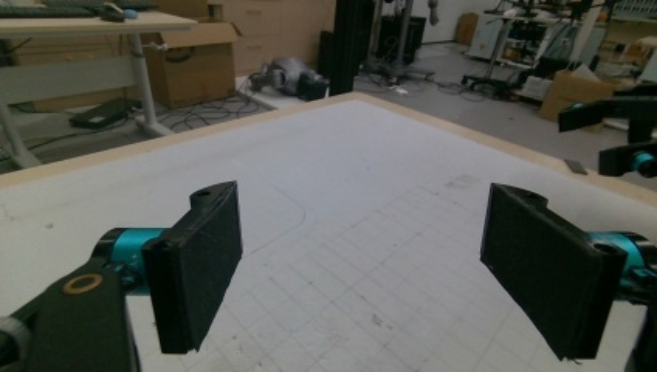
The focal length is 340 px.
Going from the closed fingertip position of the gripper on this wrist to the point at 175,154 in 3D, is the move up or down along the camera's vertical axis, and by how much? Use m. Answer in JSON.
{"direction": "up", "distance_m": 0.047}

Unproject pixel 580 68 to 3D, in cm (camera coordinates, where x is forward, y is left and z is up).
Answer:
(269.7, -203.4, 94.7)

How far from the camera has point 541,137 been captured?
2381 mm

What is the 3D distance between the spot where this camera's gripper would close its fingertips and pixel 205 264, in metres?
0.054

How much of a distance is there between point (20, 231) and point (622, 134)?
3485 mm

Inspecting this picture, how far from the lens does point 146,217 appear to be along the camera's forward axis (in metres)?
0.306

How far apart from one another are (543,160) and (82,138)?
209.9cm

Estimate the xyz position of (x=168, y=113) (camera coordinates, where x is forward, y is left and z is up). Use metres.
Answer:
(2.188, 1.049, 0.471)

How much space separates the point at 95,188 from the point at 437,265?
0.341 m

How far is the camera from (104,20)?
1284mm

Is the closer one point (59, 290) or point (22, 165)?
point (59, 290)

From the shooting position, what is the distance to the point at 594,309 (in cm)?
6.3

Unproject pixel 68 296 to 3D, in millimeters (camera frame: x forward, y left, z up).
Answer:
(57, 45, -19)

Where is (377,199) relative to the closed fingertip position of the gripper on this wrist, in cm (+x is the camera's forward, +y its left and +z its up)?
(25.1, -4.3, -0.7)

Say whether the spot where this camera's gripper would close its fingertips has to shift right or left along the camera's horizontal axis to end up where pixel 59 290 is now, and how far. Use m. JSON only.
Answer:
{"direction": "left", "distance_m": 0.057}

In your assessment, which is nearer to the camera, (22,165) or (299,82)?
(22,165)

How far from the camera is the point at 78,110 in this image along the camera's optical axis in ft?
6.757

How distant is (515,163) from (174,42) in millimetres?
2174

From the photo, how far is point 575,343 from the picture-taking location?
6.6 cm

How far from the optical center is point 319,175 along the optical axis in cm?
39.7

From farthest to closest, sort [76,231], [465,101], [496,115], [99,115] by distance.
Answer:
[465,101]
[496,115]
[99,115]
[76,231]

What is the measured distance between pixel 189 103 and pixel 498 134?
2.175 m

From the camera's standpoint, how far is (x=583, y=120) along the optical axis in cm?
33.8

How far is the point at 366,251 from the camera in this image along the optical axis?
293 millimetres

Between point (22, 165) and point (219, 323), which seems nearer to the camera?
point (219, 323)

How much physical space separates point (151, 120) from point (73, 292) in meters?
2.054

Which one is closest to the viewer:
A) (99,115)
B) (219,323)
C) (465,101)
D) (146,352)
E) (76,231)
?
(146,352)
